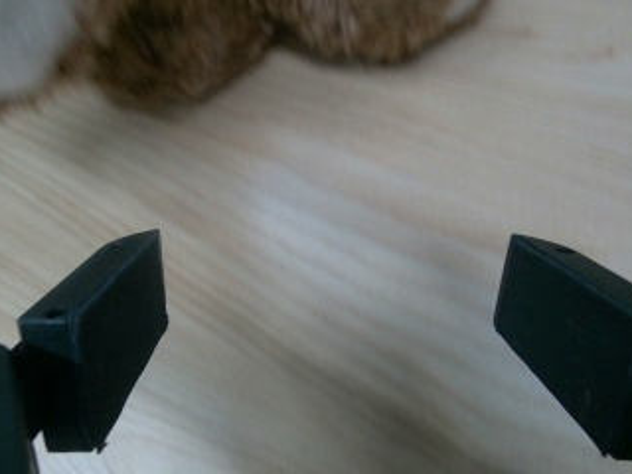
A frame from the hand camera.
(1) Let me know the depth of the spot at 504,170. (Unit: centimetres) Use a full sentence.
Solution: From where the picture was taken, the spot at 504,170 is about 16.5 cm away.
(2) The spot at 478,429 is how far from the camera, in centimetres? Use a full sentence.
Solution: The range from the camera to the spot at 478,429 is 12.6 cm.
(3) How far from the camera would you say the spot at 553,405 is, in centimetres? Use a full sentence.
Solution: From the lens, the spot at 553,405 is about 12.8 cm away.
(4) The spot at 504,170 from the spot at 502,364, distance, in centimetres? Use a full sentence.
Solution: The estimated distance from the spot at 502,364 to the spot at 504,170 is 7.2 cm.
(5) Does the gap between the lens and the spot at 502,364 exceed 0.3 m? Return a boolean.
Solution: False
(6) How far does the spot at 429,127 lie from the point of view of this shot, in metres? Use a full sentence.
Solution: The estimated depth of the spot at 429,127 from the camera is 0.176 m.
